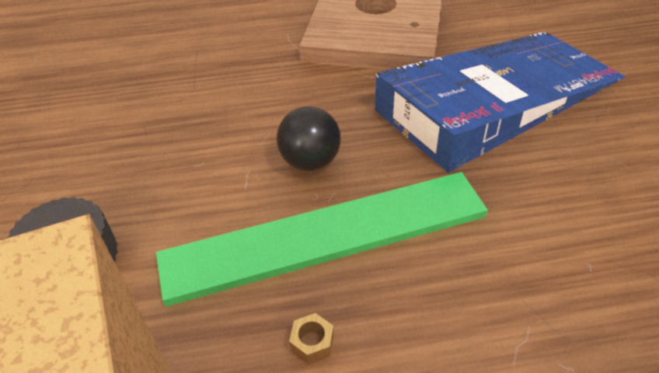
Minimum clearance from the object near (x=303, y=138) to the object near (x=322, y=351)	98 mm
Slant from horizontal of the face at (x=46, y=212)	0 degrees
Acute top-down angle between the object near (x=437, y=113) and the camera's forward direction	59 degrees
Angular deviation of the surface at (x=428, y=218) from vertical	90 degrees
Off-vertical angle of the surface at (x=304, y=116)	82 degrees
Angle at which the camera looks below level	46 degrees
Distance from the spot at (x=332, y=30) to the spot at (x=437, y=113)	140 mm
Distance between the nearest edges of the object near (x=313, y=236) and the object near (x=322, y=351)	35 mm
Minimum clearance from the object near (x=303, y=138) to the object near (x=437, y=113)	45 mm
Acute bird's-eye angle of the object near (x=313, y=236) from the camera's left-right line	18 degrees
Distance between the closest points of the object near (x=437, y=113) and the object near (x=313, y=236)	7 mm
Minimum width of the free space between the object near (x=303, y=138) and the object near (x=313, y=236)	28 mm
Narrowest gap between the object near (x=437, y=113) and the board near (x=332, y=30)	9 mm
